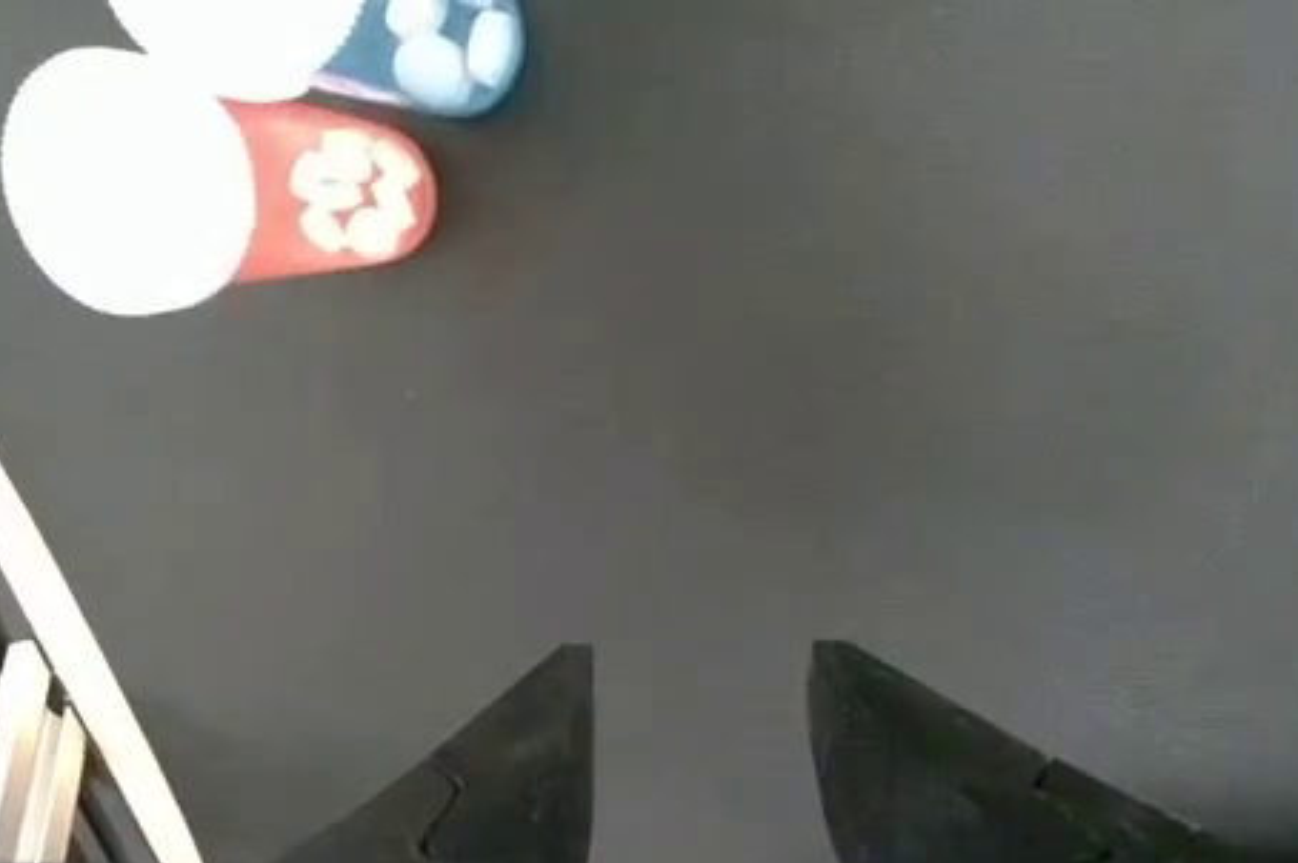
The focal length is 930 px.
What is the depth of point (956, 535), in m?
0.151
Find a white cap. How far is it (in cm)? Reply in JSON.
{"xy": [127, 155], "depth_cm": 9.7}
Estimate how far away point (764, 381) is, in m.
0.150
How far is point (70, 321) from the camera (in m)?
0.176
